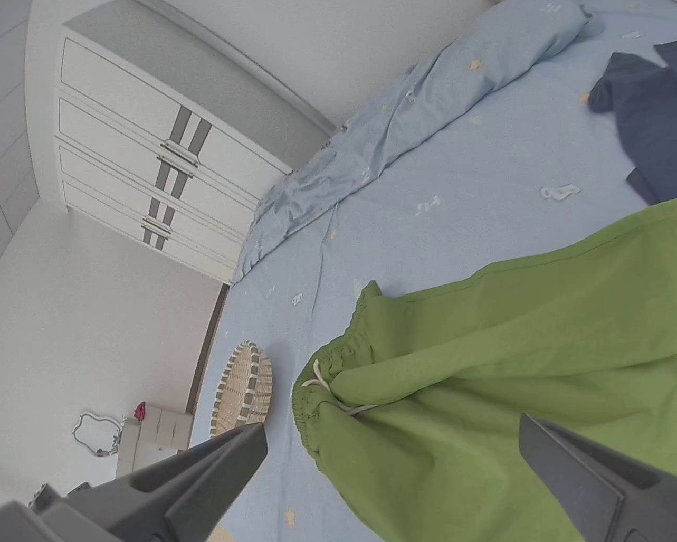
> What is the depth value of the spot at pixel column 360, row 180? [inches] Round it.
28 inches.
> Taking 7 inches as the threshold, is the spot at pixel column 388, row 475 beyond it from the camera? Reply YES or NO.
YES.
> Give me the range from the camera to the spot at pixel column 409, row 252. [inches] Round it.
17 inches.
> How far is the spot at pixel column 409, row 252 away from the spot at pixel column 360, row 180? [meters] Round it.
0.34 meters.
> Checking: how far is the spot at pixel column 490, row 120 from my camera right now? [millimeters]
430 millimeters.
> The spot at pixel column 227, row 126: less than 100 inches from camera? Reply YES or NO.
YES.
